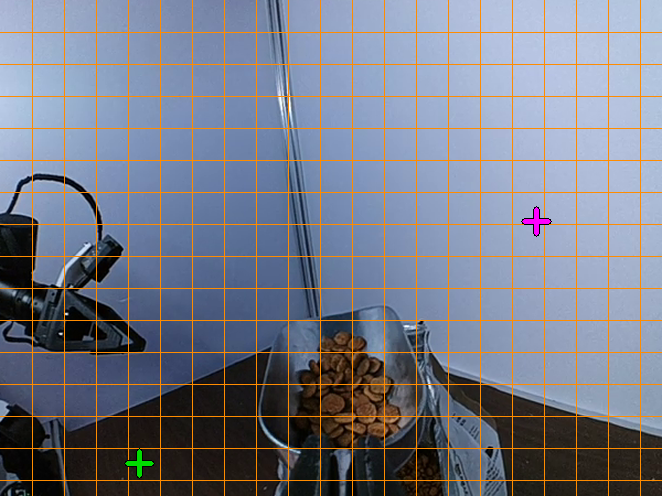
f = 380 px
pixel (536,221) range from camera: 53cm
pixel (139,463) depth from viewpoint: 51cm
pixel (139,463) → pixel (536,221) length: 77cm
